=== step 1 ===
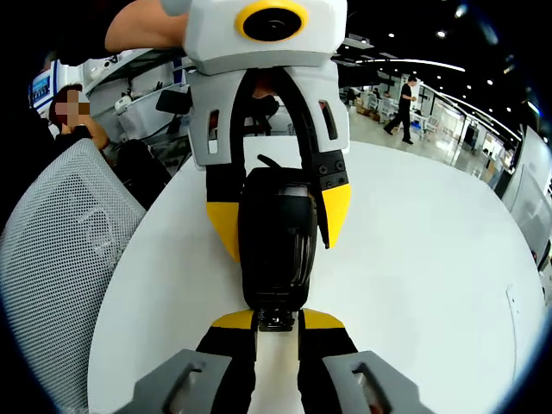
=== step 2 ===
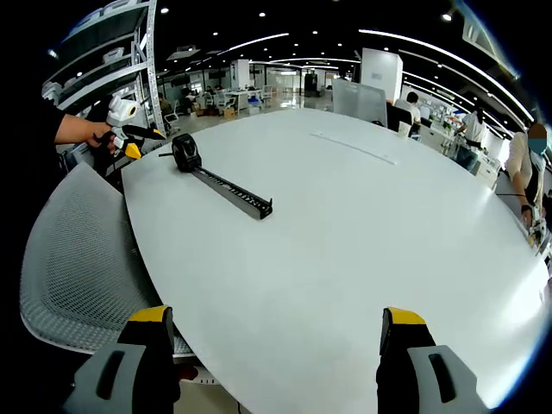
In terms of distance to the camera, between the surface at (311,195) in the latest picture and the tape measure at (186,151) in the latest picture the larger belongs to the tape measure at (186,151) in the latest picture.
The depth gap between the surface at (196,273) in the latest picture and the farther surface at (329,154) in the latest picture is 8.6 inches.
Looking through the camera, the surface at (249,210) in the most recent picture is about 10.6 inches away.
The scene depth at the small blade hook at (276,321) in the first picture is 4.2 inches.
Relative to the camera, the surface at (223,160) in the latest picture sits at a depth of 15.5 inches.
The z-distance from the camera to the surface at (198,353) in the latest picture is 5.0 inches.
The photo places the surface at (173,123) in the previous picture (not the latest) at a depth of 35.0 inches.
